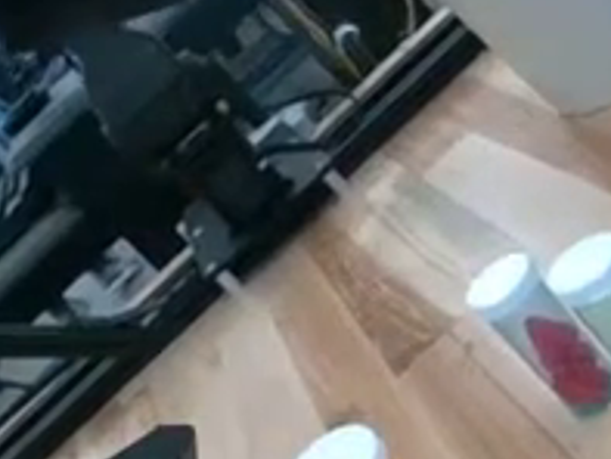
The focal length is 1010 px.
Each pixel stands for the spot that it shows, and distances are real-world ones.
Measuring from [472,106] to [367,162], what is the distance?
9.9 cm

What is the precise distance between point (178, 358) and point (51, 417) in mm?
123

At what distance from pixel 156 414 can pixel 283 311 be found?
11.0 cm

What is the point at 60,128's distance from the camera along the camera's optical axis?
1167 millimetres

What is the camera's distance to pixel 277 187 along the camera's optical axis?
0.757 m

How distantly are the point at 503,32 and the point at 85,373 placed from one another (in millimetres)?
420

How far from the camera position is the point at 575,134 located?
0.532 meters

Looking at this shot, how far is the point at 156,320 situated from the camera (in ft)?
2.446

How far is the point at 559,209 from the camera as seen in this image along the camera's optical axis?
0.484m

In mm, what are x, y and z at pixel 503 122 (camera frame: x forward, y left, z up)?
(612, -120, 64)

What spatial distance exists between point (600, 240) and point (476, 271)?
0.185m

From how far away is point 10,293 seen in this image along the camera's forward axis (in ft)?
3.556

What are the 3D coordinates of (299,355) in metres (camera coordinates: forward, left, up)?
(0.565, 0.003, -0.071)

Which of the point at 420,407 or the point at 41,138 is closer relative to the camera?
the point at 420,407

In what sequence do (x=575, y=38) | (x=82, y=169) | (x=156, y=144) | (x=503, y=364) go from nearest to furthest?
(x=503, y=364) < (x=575, y=38) < (x=156, y=144) < (x=82, y=169)

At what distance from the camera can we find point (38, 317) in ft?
3.607

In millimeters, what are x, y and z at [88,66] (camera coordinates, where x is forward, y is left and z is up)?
(697, 147, 110)

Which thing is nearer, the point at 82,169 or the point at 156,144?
the point at 156,144

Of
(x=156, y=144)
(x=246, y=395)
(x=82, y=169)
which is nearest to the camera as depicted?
(x=246, y=395)

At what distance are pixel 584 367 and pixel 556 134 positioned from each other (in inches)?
9.17

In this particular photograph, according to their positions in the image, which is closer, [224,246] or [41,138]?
[224,246]

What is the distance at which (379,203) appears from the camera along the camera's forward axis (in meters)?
0.661

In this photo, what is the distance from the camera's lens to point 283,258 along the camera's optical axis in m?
0.709
